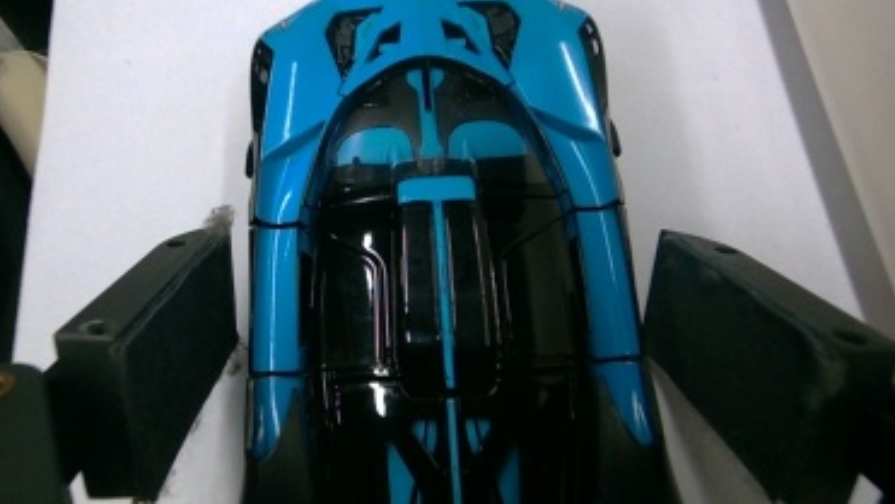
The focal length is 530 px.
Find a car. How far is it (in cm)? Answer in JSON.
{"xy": [449, 384], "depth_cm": 6.3}
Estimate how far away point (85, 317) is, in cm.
6.2
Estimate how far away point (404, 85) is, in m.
0.085
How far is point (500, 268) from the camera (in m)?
0.071
